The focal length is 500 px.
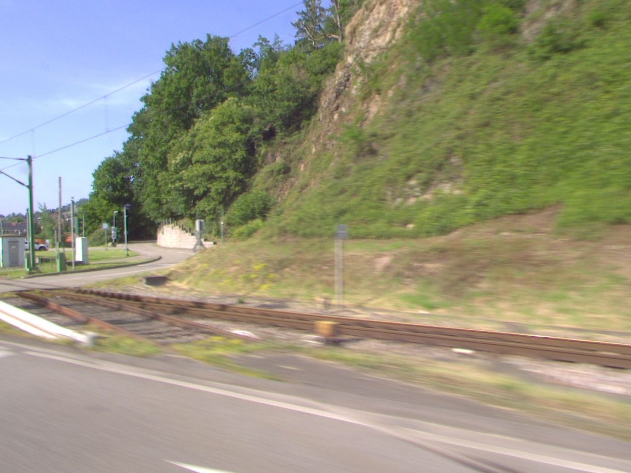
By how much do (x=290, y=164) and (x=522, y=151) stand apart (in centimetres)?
4068

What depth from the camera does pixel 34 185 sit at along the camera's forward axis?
3348cm

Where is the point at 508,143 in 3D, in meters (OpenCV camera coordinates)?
(7.35, -3.40, 18.76)

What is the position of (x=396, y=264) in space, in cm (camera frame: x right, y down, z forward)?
(261, 87, 1597)

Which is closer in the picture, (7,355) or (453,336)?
(7,355)

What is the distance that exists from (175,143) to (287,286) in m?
56.1

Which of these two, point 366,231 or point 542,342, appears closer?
point 542,342

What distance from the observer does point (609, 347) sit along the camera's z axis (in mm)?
8043

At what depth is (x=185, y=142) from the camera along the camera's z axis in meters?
68.2

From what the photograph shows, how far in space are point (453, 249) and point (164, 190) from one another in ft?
215

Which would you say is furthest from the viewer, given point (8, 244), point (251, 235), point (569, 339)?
point (8, 244)

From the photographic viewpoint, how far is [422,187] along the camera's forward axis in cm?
2067

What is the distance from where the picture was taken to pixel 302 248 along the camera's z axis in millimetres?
20754

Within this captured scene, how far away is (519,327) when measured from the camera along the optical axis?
10.6m

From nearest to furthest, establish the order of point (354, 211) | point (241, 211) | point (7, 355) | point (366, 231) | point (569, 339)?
point (7, 355)
point (569, 339)
point (366, 231)
point (354, 211)
point (241, 211)

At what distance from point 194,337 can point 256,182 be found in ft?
165

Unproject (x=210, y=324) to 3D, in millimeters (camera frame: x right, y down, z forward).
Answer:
(-2321, 1873, 11087)

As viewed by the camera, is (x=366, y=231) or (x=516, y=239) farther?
(x=366, y=231)

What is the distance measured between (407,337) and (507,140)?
13.0 meters

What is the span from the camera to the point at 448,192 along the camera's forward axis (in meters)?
19.6

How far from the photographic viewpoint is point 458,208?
1866 cm

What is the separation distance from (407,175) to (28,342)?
52.7 ft

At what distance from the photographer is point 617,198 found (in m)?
13.7
